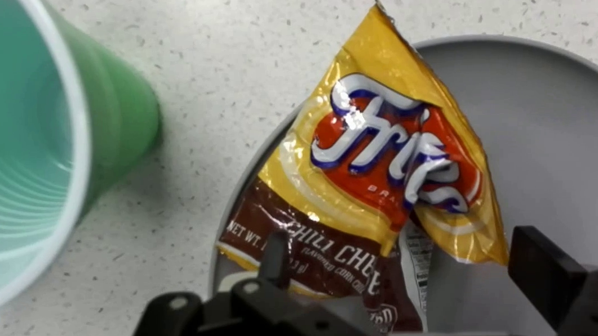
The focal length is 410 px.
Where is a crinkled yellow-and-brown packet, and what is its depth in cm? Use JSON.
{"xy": [377, 157], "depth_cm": 18.1}
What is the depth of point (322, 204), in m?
0.187
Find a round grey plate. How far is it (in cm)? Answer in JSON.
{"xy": [580, 150], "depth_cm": 21.9}
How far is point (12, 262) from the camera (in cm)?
11.3
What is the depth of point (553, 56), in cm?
19.7
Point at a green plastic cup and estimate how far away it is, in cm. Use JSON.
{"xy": [60, 107], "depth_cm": 19.2}
